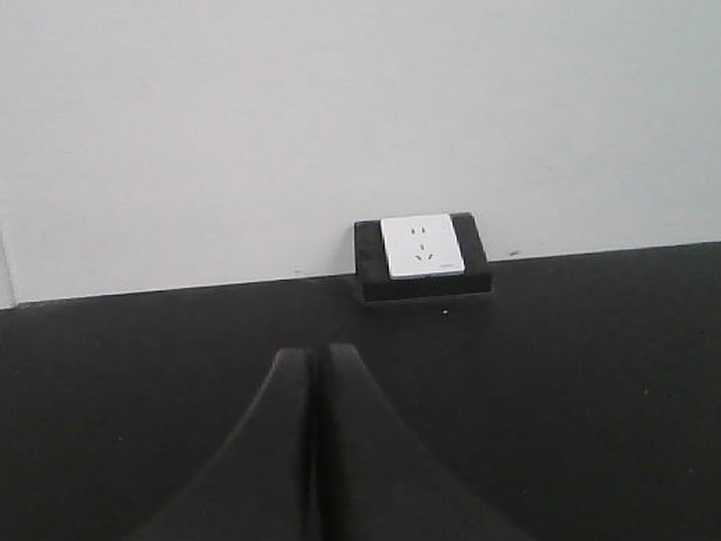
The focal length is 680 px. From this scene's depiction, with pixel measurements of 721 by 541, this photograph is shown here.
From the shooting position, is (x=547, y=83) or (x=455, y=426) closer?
(x=455, y=426)

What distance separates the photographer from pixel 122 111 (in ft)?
2.469

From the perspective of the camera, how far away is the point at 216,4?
722 mm

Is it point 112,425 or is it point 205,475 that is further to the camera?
point 112,425

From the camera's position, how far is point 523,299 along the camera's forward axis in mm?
771

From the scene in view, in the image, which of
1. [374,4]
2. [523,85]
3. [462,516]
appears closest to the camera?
[462,516]

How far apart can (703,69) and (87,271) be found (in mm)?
773

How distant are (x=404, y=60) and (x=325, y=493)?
71.9 cm

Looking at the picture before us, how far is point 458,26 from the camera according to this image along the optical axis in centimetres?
76.4

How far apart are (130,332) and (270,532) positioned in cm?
71.0

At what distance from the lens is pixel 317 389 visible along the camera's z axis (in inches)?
4.10

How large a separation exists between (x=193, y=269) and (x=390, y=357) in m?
0.303

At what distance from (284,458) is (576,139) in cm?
82.0

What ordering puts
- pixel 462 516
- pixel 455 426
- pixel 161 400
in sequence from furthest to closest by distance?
pixel 161 400 > pixel 455 426 > pixel 462 516

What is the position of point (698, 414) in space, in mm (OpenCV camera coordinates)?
(263, 111, 567)

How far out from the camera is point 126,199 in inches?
31.14

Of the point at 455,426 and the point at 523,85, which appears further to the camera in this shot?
the point at 523,85

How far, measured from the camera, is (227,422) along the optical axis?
57.6 centimetres

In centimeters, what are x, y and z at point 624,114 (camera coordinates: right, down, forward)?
(31.4, -18.8, 83.1)

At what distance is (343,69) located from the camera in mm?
766

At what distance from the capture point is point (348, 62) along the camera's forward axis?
0.764m

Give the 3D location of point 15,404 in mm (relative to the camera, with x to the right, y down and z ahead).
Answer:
(-311, 121, 611)

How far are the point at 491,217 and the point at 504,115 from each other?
5.04 inches
